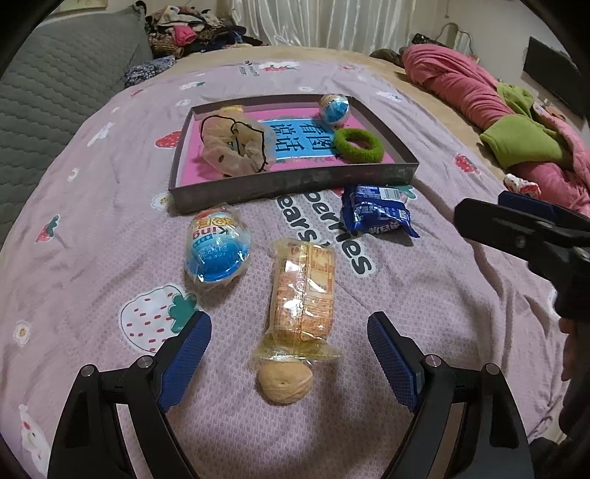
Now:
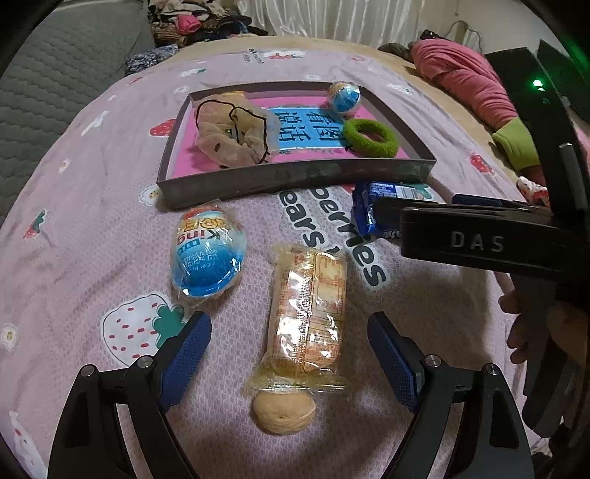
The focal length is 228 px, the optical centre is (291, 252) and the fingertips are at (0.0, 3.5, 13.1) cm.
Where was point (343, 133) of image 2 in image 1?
[334, 142]
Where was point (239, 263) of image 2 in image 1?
[245, 254]
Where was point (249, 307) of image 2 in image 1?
[253, 293]
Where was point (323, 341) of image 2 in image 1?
[316, 315]
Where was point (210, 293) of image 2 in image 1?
[222, 278]
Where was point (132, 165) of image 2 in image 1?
[142, 174]
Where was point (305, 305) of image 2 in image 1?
[300, 286]
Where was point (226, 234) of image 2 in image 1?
[234, 230]
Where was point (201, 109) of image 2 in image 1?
[205, 124]
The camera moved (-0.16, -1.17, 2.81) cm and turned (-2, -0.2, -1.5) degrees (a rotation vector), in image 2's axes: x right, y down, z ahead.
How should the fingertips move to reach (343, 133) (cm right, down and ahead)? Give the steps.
Match in image 1: (334, 142)
Lens distortion: too large to triangulate
Depth by eye ≈ 25.1 cm
Right of the camera ≈ 6.5 cm
Down from the camera ≈ -14.7 cm
From the fingertips = (right, down, depth) − fingertips = (6.5, -14.7, 25.1) − (0.0, 3.5, 13.1) = (6.5, -18.2, 12.0) cm
Would closing now pinch that exact spot? no
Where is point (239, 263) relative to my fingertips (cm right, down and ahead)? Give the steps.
Match in image 1: (245, 254)
Lens distortion: small
Without the rotation = (245, 254) rotated by (2, 0.2, 1.5) degrees = (246, 245)
Parallax in y = 245 − 263 = -18 px
Pixels from centre = 245 − 252 = -7 px
Depth = (focal length × move down − pixels from centre × move ahead) ÷ parallax = (228 × (-1.17) − (-7) × 2.81) ÷ (-18) = (-266.76 − (-19.67)) ÷ (-18) = -247.09 ÷ (-18) = 13.7 cm
Right of the camera = (x − centre x) × depth ÷ focal length = (239 − 291) × 13.7 ÷ 228 = -3.1 cm
Down from the camera = (y − centre y) × depth ÷ focal length = (263 − 252) × 13.7 ÷ 228 = 0.7 cm
From the fingertips = (right, down, depth) − fingertips = (-3.1, 0.7, 13.7) − (0.0, 3.5, 13.1) = (-3.1, -2.8, 0.6) cm
Would closing now pinch that exact spot? no
